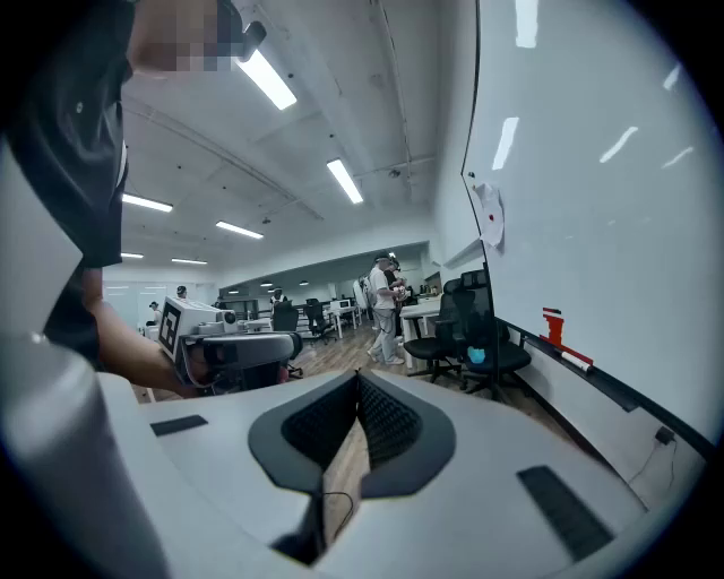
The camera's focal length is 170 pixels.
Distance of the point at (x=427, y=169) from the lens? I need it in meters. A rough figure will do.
2.5 m
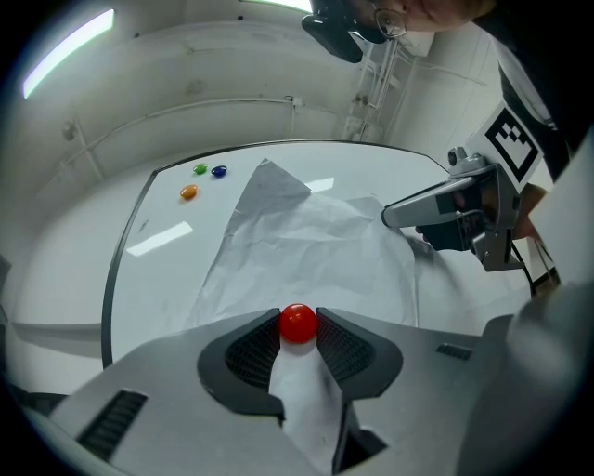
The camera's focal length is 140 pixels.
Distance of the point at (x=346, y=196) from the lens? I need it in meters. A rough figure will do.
0.2 m
